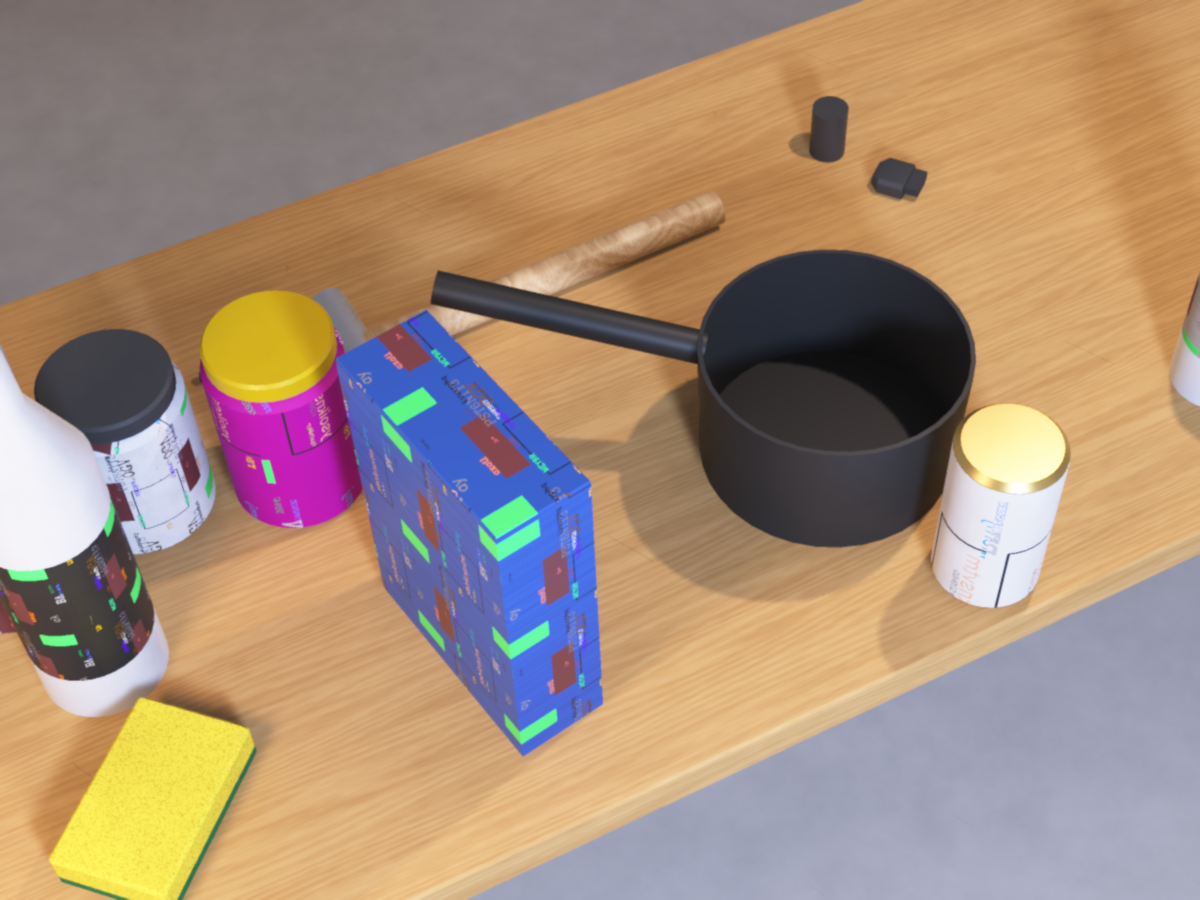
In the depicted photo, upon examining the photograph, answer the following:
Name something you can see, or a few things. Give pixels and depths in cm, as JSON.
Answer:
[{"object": "box", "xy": [477, 528], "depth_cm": 91.3}, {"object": "jar", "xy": [134, 431], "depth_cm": 107.8}]

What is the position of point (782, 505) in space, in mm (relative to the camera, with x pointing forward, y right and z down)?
(1127, 112, 34)

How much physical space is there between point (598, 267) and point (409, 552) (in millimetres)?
324

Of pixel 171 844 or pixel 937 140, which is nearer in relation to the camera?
pixel 171 844

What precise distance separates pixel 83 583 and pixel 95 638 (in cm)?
4.9

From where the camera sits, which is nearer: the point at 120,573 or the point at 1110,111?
the point at 120,573

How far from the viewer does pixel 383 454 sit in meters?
0.989

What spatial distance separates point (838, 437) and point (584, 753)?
0.282m

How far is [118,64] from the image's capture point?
8.545 feet

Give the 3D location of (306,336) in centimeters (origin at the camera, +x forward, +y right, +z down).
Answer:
(108.9, -17.4, -6.7)

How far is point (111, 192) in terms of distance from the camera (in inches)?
95.99

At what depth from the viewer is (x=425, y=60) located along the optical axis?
259.0 cm

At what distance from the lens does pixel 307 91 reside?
8.384ft

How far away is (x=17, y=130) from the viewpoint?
8.274ft

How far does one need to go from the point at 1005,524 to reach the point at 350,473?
404 millimetres

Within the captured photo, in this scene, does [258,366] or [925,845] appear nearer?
[258,366]

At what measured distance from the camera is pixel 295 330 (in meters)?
1.092

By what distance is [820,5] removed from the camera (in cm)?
264.1
